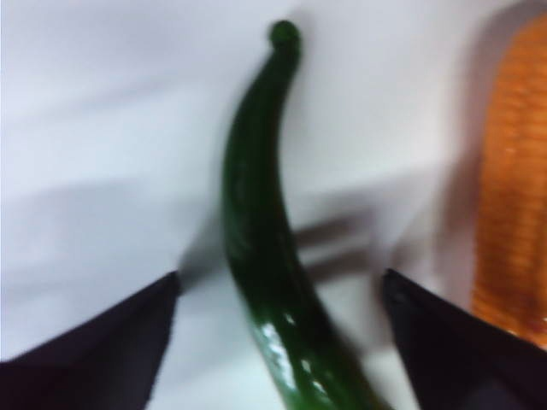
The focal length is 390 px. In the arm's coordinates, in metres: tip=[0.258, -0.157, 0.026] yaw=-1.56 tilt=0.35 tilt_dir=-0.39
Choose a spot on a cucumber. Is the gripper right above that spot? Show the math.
Cucumber: at (261, 222)
Where the gripper would land: (279, 283)
Error right in the picture ~ -0.008 m
Error up in the picture ~ 0.023 m
Picture right, in the arm's axes = (cos(yaw), sin(yaw)) = (cos(-1.56), sin(-1.56)) = (0.011, -1.000)
Picture up, in the arm's axes = (-sin(yaw), cos(yaw)) = (1.000, 0.011)
Move = error right * picture right + error up * picture up = -0.008 * (0.011, -1.000) + 0.023 * (1.000, 0.011) = (0.023, 0.008) m
Goal = tip + move = (0.258, -0.157) + (0.023, 0.008) = (0.281, -0.149) m
Distance to move = sqrt(0.023**2 + 0.008**2) = 0.024 m
Lined up (within 0.02 m)? 0.024 >= 0.02, so no
